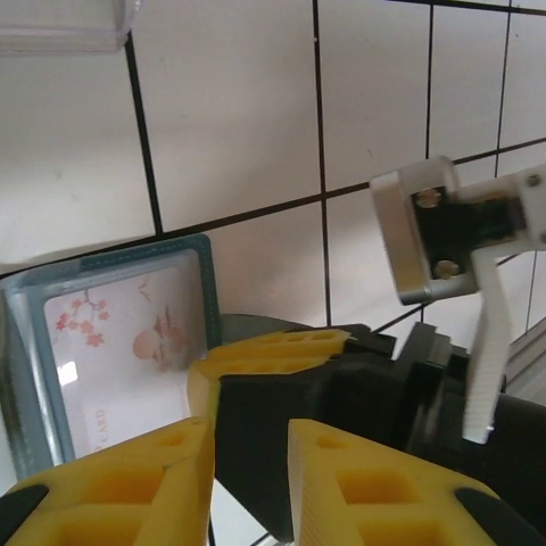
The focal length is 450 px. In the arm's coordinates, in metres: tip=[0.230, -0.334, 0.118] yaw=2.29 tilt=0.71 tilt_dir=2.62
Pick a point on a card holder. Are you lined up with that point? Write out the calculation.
Card holder: pixel (18, 388)
Spot straight below the gripper: (79, 314)
Error right in the picture ≈ -0.024 m
Error up in the picture ≈ -0.024 m
Picture right, in the arm's axes = (cos(yaw), sin(yaw)) = (cos(2.29), sin(2.29)) = (-0.659, 0.752)
Picture up, in the arm's axes = (-sin(yaw), cos(yaw)) = (-0.752, -0.659)
Move = error right × picture right + error up × picture up = -0.024 × (-0.659, 0.752) + (-0.024) × (-0.752, -0.659) = (0.034, -0.002) m
Goal = tip + move = (0.230, -0.334) + (0.034, -0.002) = (0.264, -0.336) m
Distance to move = √(0.034² + (-0.002)²) = 0.034 m
Lined up (within 0.02 m)? 0.034 ≥ 0.02, so no
